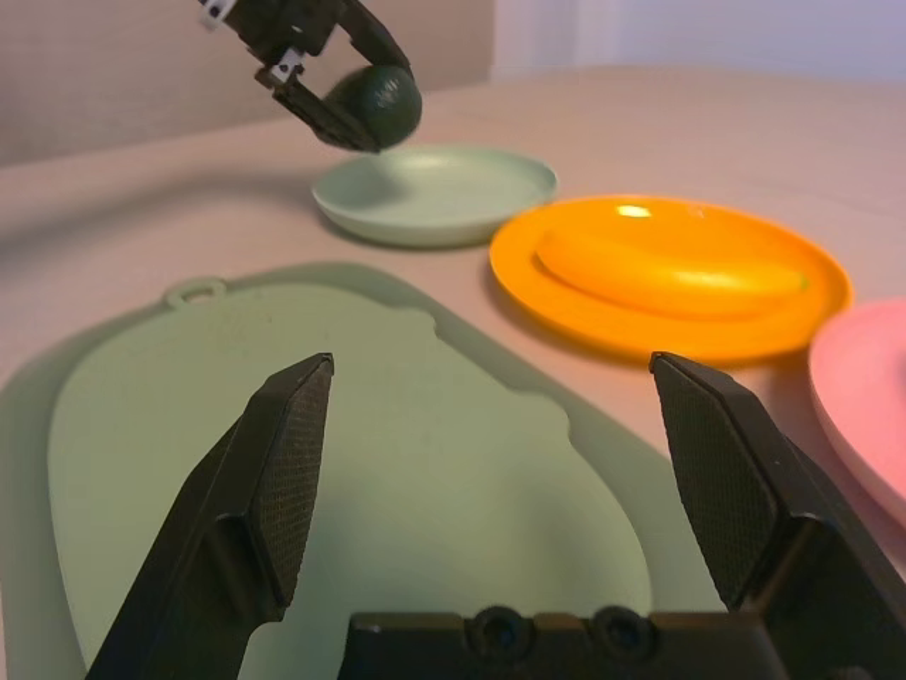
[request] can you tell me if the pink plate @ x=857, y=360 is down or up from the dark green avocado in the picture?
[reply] down
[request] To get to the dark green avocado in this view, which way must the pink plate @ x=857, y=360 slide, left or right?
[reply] left
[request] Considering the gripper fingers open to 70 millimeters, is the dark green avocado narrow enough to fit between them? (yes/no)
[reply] yes
